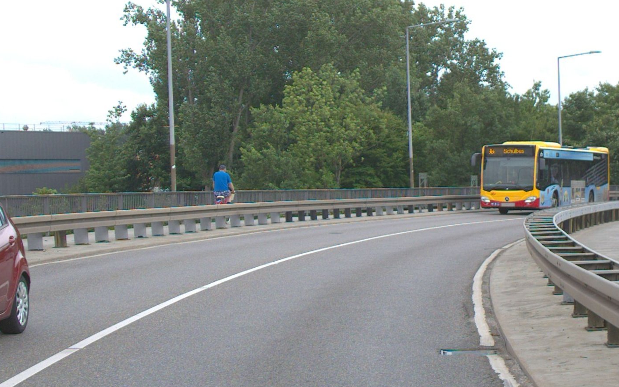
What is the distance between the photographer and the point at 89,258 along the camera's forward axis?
26105 millimetres

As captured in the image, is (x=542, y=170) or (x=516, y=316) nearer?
(x=516, y=316)

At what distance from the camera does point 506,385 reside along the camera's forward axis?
10828 millimetres

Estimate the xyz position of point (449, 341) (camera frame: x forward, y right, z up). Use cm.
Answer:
(1395, 129, -136)

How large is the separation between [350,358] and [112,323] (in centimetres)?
342

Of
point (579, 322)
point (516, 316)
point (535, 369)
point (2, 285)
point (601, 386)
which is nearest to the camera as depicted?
point (601, 386)

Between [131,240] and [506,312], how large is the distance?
1632 cm

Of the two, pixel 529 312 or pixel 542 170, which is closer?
pixel 529 312

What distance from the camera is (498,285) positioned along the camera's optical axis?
20.1 m

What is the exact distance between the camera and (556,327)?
565 inches

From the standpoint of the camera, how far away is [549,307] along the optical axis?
53.4 ft

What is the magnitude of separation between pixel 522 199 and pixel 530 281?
44047 mm

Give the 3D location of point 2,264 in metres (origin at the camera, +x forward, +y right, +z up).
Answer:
(13.00, -2.64, -0.61)

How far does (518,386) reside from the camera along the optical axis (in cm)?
1075

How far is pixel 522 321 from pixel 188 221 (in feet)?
73.3

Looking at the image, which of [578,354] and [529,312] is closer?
[578,354]

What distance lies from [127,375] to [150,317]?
167 inches

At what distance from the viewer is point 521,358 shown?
12.4 meters

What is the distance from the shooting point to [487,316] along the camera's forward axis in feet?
53.2

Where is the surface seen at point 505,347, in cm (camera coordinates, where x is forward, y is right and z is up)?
(1362, 176, -137)

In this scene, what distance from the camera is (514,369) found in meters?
11.7

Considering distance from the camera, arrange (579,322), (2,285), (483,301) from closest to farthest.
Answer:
(2,285)
(579,322)
(483,301)

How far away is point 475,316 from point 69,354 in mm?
5419
